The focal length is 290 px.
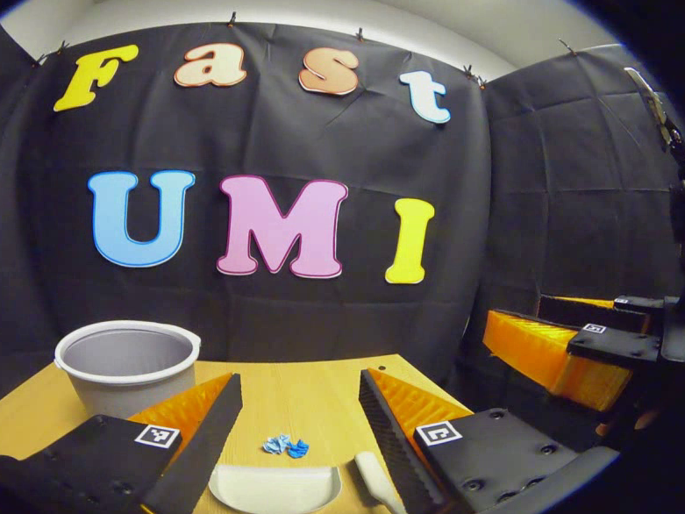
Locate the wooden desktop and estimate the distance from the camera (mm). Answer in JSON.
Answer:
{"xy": [305, 400], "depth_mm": 586}

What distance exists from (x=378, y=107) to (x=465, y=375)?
1.182 m

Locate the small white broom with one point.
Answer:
[378,479]

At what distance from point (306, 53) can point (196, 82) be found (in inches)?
15.93

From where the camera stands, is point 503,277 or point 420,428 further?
point 503,277

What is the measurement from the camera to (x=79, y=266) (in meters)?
0.555

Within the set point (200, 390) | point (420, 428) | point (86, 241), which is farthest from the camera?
point (86, 241)

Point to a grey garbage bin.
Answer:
(127, 365)

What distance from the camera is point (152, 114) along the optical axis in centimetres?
58.9

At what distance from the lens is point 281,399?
22.76 inches

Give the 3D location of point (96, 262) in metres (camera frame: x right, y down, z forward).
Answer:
(-0.696, 0.020, 0.577)

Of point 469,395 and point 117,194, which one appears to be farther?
point 469,395

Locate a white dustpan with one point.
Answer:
(274, 492)

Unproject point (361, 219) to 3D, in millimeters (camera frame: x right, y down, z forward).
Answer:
(60, -126, 831)

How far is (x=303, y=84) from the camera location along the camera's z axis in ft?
2.485

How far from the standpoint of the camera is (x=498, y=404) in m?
0.776

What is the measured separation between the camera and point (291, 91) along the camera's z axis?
0.733 m

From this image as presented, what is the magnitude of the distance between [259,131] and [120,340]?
2.297 ft

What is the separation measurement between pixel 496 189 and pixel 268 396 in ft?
3.592

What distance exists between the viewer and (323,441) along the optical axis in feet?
1.414

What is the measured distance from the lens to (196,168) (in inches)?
25.93
